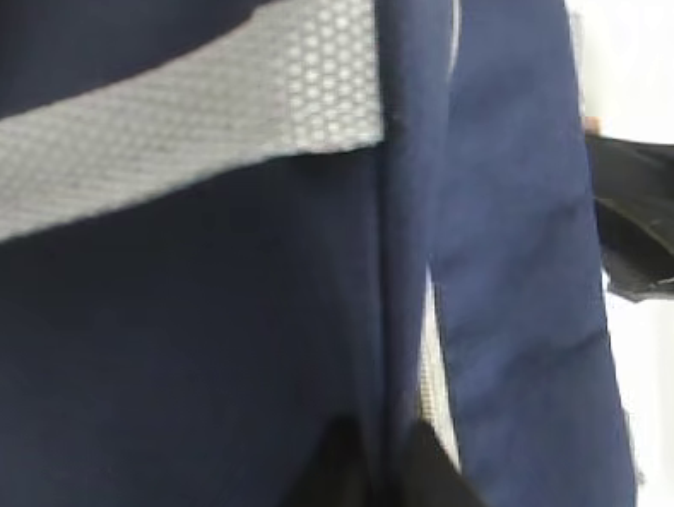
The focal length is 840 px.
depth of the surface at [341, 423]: 119 millimeters
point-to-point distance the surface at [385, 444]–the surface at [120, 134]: 52 millimeters
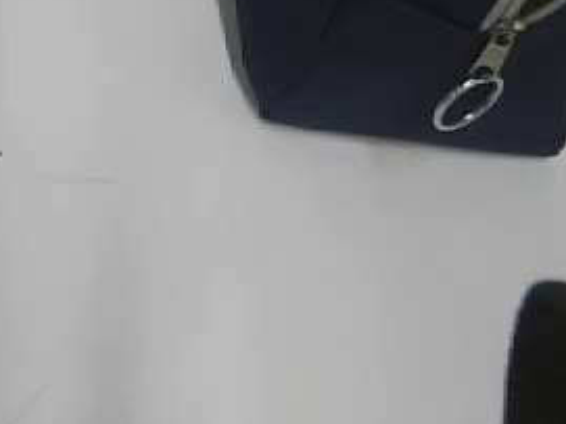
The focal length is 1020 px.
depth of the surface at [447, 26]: 374 millimeters
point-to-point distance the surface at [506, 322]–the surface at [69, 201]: 300 millimeters
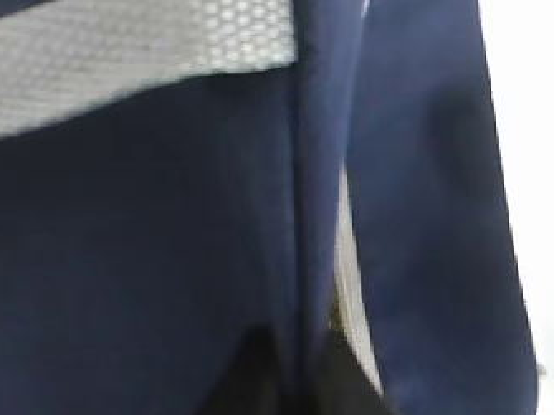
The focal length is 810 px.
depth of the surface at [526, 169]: 534 millimeters
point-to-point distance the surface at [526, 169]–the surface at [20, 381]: 456 millimeters
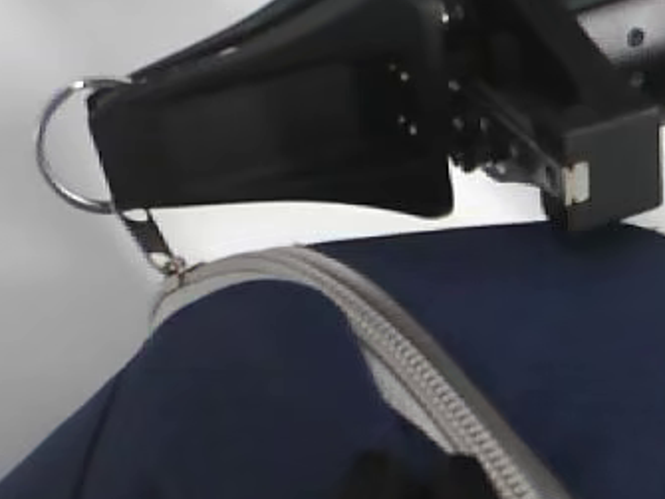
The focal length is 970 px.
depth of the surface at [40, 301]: 332 millimeters
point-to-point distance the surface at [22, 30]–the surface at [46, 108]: 34 millimeters
